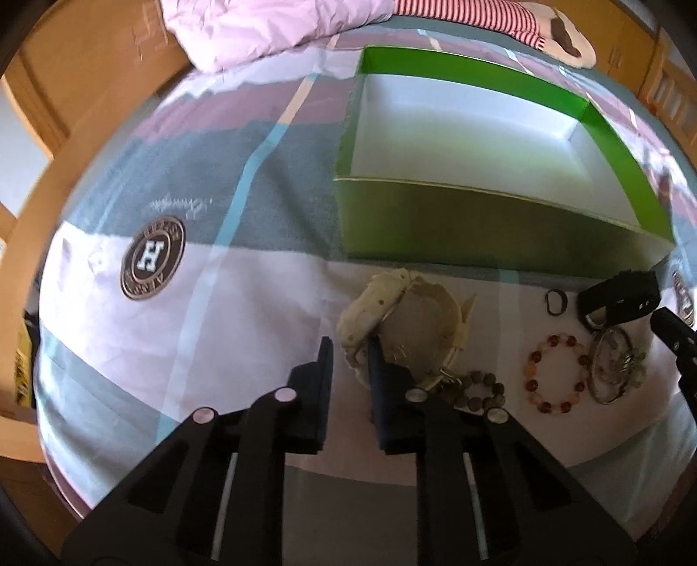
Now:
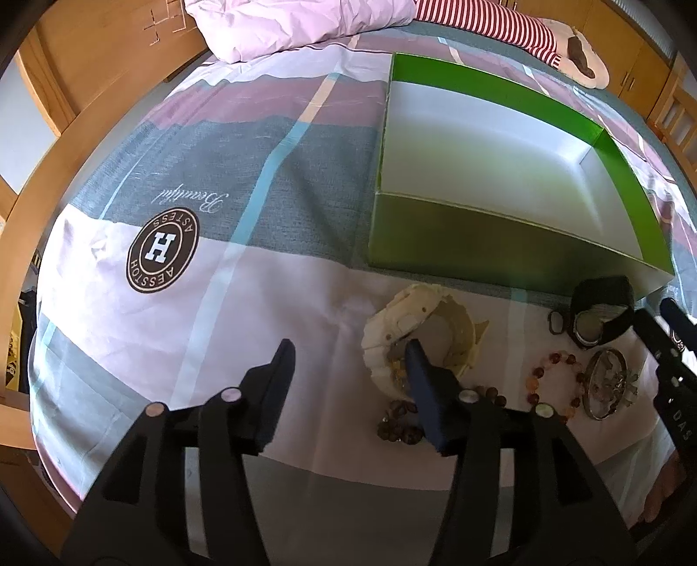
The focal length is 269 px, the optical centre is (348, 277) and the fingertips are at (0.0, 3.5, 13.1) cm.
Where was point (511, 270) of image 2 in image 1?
[498, 250]
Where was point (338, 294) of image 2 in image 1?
[317, 287]
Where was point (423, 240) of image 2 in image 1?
[395, 224]
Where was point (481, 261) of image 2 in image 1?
[461, 241]
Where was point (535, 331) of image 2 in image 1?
[531, 312]
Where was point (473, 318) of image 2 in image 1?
[458, 302]
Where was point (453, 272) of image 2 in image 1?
[437, 257]
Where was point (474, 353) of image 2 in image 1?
[462, 336]
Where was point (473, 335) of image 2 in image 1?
[459, 318]
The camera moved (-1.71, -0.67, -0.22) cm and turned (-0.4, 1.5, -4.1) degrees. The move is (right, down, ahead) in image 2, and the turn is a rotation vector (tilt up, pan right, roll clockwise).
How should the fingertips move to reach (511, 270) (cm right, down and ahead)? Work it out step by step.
Match in image 1: (498, 250)
Lens distortion: too large to triangulate
Depth by eye ≈ 14.6 cm
Right of the camera ≈ 10.2 cm
Down from the camera ≈ -0.4 cm
Offset = (right, down, depth) - fingertips = (10.2, -0.4, 14.6) - (0.0, 3.5, 13.1) = (10.2, -3.9, 1.5) cm
Would the fingertips close on that exact spot? no
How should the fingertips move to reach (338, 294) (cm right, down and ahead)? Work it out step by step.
Match in image 1: (317, 287)
Lens distortion: small
Corrected for the turn = (317, 287) rotated by (0.4, -1.5, 4.1) degrees = (309, 283)
Shift in x = 309 - 338 = -29 px
Pixels from centre = 309 - 348 = -39 px
Depth = (focal length × move right - pixels from centre × move ahead) / shift = (269 × (-1.71) - (-39) × (-0.22)) / (-29) = (-459.99 - 8.58) / (-29) = -468.57 / (-29) = 16.2 cm
Right of the camera = (x - centre x) × depth / focal length = (338 - 348) × 16.2 / 269 = -0.6 cm
Down from the camera = (y - centre y) × depth / focal length = (294 - 277) × 16.2 / 269 = 1.0 cm
Offset = (right, down, depth) - fingertips = (-0.6, 1.0, 16.2) - (0.0, 3.5, 13.1) = (-0.6, -2.5, 3.1) cm
Would the fingertips close on that exact spot? no
